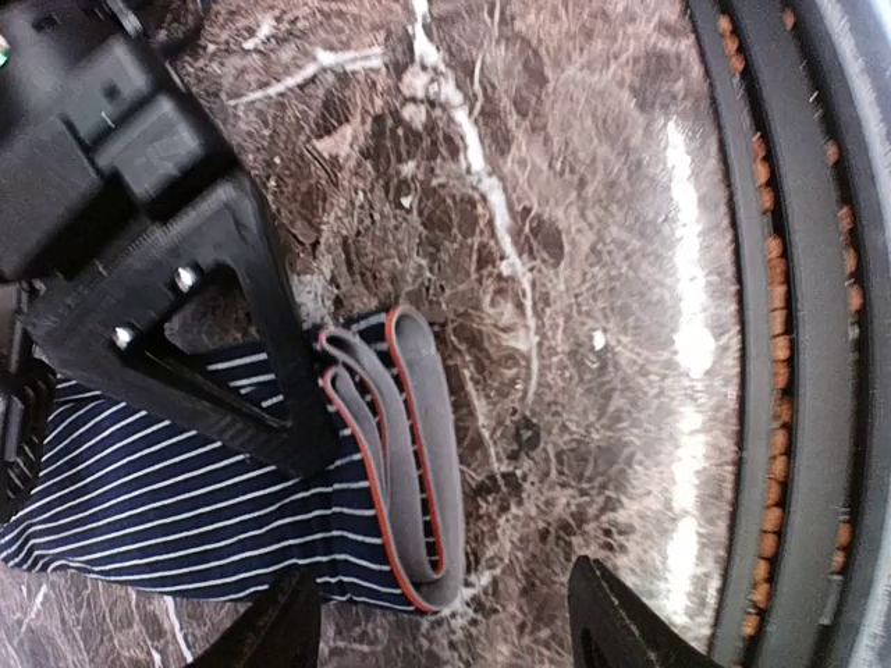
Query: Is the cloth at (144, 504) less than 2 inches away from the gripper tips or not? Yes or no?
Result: No.
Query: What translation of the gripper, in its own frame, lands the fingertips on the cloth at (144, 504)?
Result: 4.5 inches to the left, 1.4 inches down and 2.0 inches forward.
